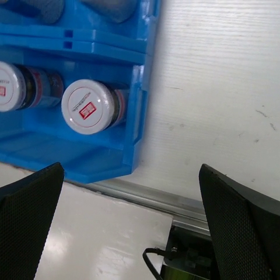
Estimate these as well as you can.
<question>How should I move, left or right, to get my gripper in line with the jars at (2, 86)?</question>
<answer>left</answer>
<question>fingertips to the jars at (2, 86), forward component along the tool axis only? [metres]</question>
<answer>0.148</answer>
